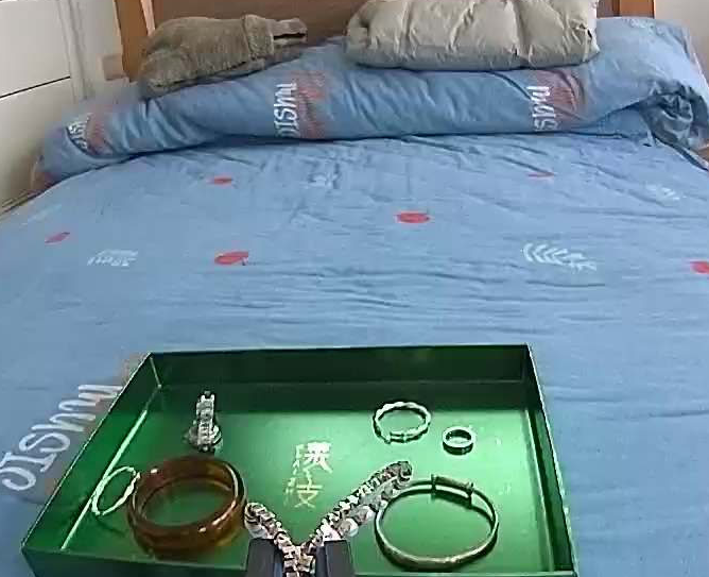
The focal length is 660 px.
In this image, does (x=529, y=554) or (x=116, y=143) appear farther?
(x=116, y=143)

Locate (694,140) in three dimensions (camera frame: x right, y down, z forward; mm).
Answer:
(754, -349, 1295)

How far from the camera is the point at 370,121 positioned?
1.367 m

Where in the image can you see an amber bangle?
[188,508]

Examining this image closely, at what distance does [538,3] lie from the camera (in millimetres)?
1289

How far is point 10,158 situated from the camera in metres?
1.672

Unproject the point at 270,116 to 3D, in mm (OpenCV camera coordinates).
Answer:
(-178, -381, 1398)

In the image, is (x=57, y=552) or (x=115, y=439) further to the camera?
(x=115, y=439)

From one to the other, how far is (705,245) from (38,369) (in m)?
0.781

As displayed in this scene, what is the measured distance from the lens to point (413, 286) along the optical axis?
673 mm

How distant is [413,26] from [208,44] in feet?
1.550

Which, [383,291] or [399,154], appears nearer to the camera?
[383,291]

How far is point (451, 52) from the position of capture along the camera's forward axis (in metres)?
1.306

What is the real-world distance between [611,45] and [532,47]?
21.0cm

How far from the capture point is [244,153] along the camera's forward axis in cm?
139.0

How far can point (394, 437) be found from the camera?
1.408 feet

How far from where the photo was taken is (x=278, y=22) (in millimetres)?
1469

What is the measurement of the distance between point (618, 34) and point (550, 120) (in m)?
0.324
